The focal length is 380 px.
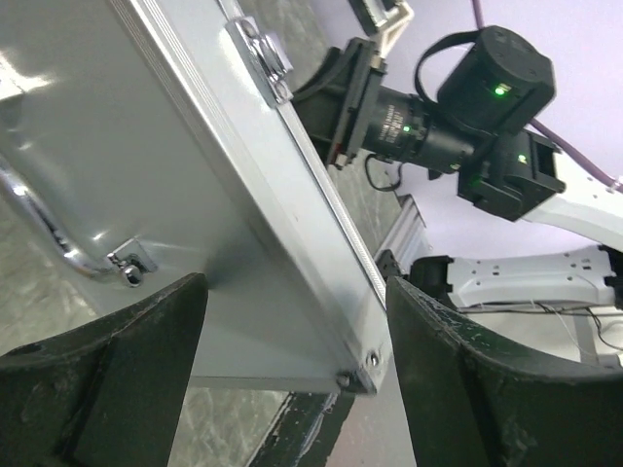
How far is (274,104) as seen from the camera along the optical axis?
0.130m

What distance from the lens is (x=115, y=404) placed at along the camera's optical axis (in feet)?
0.273

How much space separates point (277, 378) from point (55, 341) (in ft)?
0.367

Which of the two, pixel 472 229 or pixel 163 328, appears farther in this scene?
pixel 472 229

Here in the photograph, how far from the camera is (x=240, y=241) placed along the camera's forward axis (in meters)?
0.131

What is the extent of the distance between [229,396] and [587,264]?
0.456m

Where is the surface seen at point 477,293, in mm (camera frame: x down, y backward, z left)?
(80, -532, -234)

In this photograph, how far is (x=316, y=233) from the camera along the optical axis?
138 millimetres

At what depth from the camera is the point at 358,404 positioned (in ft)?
1.925

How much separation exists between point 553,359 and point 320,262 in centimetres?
7.9

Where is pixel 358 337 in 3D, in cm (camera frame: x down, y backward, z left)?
(4.0, -14.9, -1.9)

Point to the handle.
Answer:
(50, 229)

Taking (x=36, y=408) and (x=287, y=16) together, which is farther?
(x=287, y=16)

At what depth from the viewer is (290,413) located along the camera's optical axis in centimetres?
48.2

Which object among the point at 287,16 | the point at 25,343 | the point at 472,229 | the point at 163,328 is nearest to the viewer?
the point at 163,328

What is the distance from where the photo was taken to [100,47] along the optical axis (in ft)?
0.355

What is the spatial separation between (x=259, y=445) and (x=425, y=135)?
14.99 inches

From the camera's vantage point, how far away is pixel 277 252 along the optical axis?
4.99 inches
